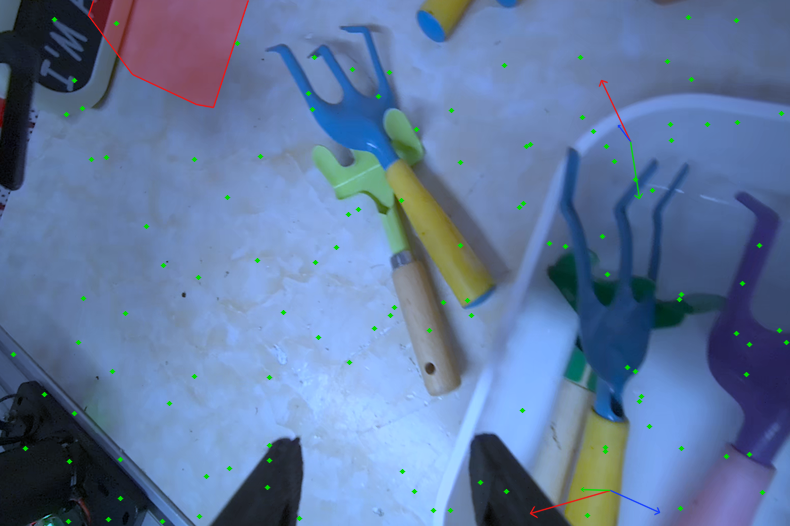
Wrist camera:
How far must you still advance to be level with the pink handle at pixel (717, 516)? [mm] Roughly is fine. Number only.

33

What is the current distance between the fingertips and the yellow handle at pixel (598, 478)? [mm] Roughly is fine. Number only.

133

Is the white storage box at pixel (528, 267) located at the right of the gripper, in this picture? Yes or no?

yes

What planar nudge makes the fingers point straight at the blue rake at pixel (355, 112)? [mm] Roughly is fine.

20 to the left and 73 up

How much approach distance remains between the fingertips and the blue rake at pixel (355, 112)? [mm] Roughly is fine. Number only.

190

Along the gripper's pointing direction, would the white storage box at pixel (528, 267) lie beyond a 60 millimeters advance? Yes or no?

yes

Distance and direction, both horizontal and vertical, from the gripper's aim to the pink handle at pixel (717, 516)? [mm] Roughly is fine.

156 to the right and 80 down

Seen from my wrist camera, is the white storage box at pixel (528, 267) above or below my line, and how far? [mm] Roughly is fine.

18 up

